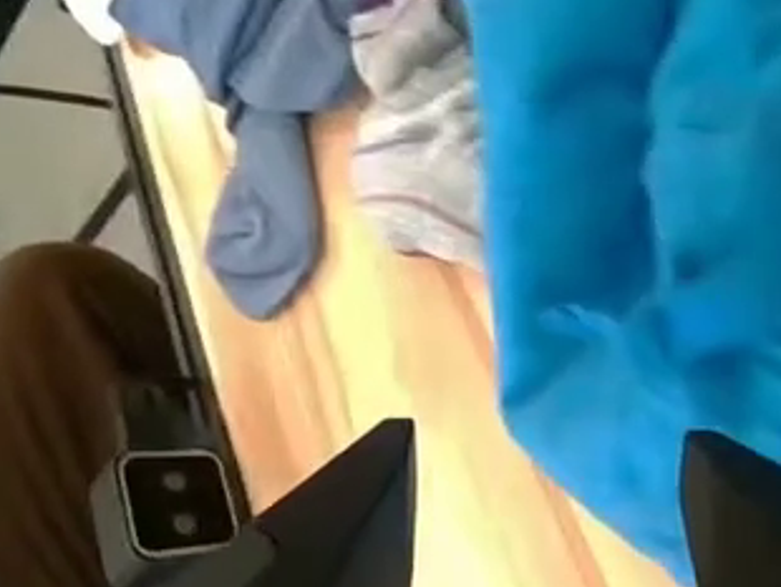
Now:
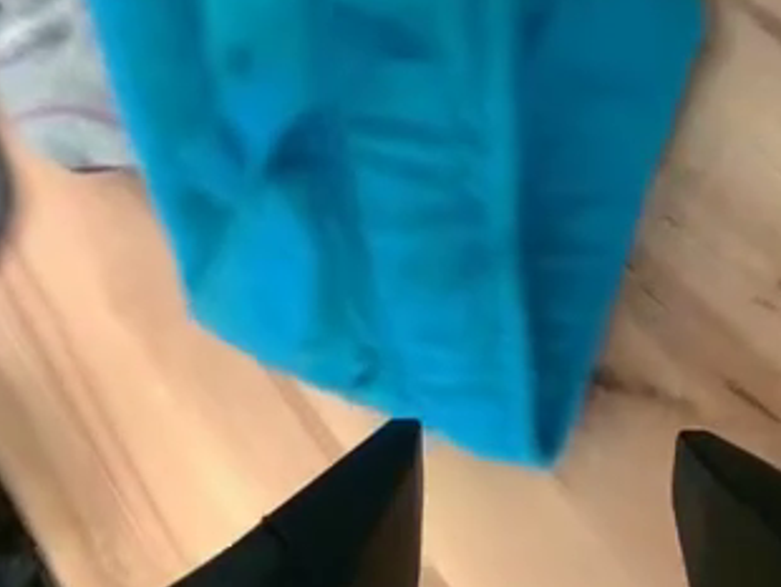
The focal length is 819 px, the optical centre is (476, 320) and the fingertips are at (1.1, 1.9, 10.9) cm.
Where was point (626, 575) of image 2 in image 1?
out of view
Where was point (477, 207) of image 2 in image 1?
out of view
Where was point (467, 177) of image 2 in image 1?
out of view
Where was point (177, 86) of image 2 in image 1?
[554, 225]
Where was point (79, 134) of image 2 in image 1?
[420, 226]
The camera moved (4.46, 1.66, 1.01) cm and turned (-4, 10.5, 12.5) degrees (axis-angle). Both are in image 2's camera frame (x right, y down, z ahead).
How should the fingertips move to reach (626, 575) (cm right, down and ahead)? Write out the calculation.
Match in image 1: out of view, so can't triangulate
Estimated depth ≈ 19.3 cm
Right of the camera = (x - centre x) · depth / focal length = (626 - 476) · 19.3 / 819 = 3.5 cm
Down from the camera = (y - centre y) · depth / focal length = (575 - 320) · 19.3 / 819 = 6.0 cm
From the fingertips = (right, down, depth) - fingertips = (3.5, 6.0, 19.3) - (1.1, 1.9, 10.9) = (2.4, 4.1, 8.4) cm
Would the fingertips close on that exact spot? no
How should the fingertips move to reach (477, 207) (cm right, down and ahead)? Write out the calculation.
Match in image 1: out of view, so can't triangulate
Estimated depth ≈ 16.2 cm
Right of the camera = (x - centre x) · depth / focal length = (477 - 476) · 16.2 / 819 = 0.0 cm
Down from the camera = (y - centre y) · depth / focal length = (207 - 320) · 16.2 / 819 = -2.2 cm
From the fingertips = (right, down, depth) - fingertips = (0.0, -2.2, 16.2) - (1.1, 1.9, 10.9) = (-1.1, -4.1, 5.3) cm
Would the fingertips close on that exact spot? no
